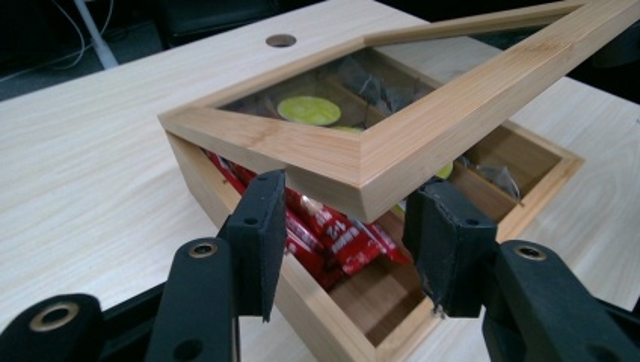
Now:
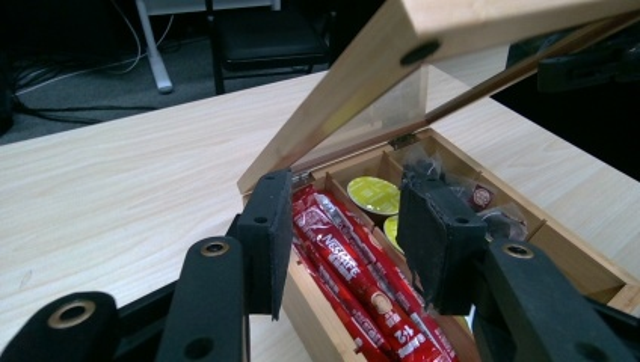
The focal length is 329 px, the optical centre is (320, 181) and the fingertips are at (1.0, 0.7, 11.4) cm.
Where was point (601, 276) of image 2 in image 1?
[541, 158]
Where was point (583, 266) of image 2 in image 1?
[525, 152]
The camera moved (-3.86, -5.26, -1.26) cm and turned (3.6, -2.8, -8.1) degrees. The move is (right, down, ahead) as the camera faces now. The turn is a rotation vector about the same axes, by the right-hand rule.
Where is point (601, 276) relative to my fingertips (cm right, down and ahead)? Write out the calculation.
In image 1: (541, 158)
Lens distortion: small
Corrected for the turn = (541, 158) rotated by (-3.6, 2.8, 8.1) degrees = (565, 212)
Parallax in y = 212 − 276 = -64 px
Pixels from centre = 212 − 181 = 31 px
Depth = (focal length × move down − pixels from centre × move ahead) / parallax = (329 × (-5.26) − 31 × (-1.26)) / (-64) = (-1730.54 − (-39.06)) / (-64) = -1691.48 / (-64) = 26.4 cm
Right of the camera ≈ 22.9 cm
Down from the camera ≈ 7.8 cm
Offset = (right, down, depth) − fingertips = (22.9, 7.8, 26.4) − (1.0, 0.7, 11.4) = (21.9, 7.1, 15.0) cm
Between the fingers? no
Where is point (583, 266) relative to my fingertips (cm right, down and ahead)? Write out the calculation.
In image 1: (525, 152)
Lens distortion: small
Corrected for the turn = (525, 152) rotated by (-3.6, 2.8, 8.1) degrees = (548, 203)
Parallax in y = 203 − 266 = -63 px
Pixels from centre = 203 − 181 = 22 px
Depth = (focal length × move down − pixels from centre × move ahead) / parallax = (329 × (-5.26) − 22 × (-1.26)) / (-63) = (-1730.54 − (-27.72)) / (-63) = -1702.82 / (-63) = 27.0 cm
Right of the camera ≈ 21.9 cm
Down from the camera ≈ 7.1 cm
Offset = (right, down, depth) − fingertips = (21.9, 7.1, 27.0) − (1.0, 0.7, 11.4) = (20.9, 6.4, 15.6) cm
Between the fingers? no
